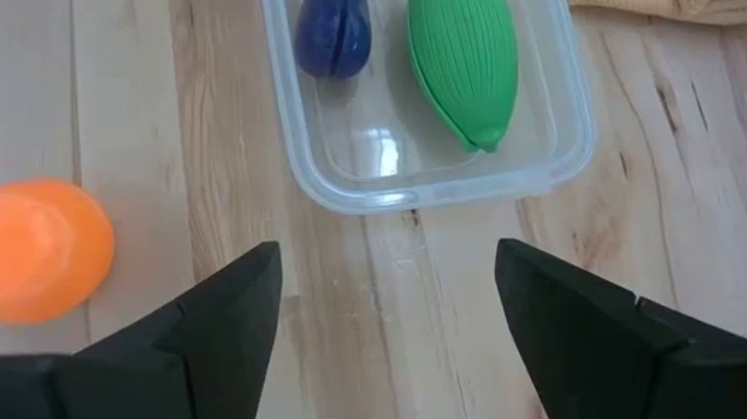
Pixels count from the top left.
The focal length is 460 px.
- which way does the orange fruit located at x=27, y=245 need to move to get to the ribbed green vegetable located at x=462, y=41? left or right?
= right
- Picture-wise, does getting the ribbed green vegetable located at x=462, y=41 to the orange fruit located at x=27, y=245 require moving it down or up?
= down
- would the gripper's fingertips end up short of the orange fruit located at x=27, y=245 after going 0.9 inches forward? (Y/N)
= Y
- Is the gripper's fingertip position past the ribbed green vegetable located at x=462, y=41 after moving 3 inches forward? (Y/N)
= N
